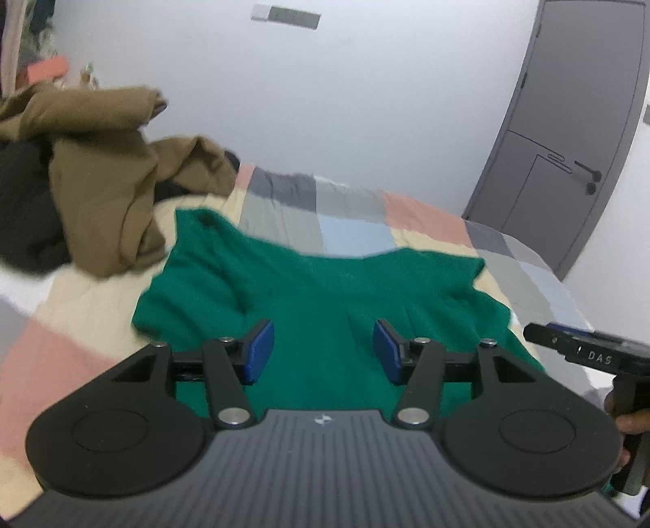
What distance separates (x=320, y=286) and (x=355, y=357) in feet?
0.355

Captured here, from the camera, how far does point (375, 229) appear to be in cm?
68.0

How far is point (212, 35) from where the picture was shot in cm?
114.3

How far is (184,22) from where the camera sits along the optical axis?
1.066 metres

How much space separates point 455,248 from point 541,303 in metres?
0.297

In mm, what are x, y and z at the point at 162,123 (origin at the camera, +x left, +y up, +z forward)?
(904, 762, 1398)

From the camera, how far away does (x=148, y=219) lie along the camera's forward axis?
1.359 feet

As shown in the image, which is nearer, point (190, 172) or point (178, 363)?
point (178, 363)

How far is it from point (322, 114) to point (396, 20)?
2.255ft

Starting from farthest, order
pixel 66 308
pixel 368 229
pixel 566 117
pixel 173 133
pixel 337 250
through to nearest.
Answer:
pixel 173 133 > pixel 566 117 > pixel 368 229 > pixel 337 250 > pixel 66 308

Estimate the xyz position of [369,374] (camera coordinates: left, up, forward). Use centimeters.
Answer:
(-4.8, -12.0, 30.0)

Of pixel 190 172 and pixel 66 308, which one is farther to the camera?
pixel 190 172

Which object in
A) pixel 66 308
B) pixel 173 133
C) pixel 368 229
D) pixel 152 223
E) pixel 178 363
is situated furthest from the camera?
pixel 173 133

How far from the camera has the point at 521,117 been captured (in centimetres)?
143.4

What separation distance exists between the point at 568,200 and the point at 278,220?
4.519ft

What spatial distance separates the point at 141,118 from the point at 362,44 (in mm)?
1328

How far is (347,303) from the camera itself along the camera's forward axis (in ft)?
1.203

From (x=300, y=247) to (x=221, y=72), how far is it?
1.288 m

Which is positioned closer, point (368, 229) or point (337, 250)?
point (337, 250)

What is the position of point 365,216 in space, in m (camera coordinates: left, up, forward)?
(-0.097, 0.101, 0.706)

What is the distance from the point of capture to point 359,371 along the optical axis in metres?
0.298

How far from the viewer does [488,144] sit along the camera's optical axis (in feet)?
5.529

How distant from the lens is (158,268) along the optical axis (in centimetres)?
40.5
